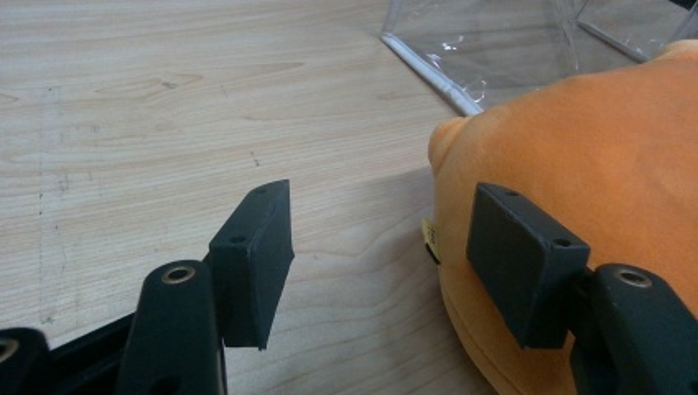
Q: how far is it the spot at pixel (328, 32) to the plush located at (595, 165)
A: 25.0 cm
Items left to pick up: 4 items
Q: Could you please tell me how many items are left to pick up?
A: There are 4 items left to pick up.
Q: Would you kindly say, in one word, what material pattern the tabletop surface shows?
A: Woodgrain
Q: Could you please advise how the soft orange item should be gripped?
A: Squeeze gently, avoiding the tag.
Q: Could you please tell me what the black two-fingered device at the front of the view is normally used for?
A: It is normally used for gripping and picking up objects.
